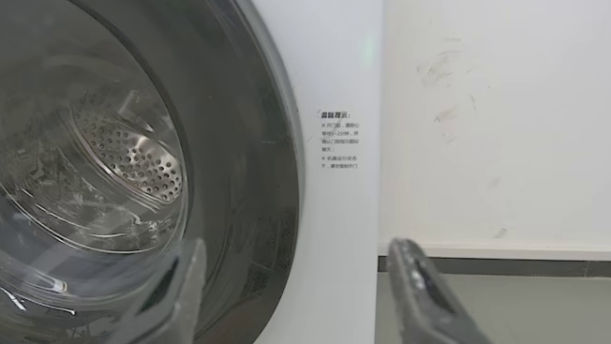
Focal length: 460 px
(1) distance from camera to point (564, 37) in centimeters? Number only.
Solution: 84.8
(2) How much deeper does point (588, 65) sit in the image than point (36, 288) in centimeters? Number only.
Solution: 39.3
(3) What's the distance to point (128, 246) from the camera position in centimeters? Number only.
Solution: 48.1
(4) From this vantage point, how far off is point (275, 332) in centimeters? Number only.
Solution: 45.1
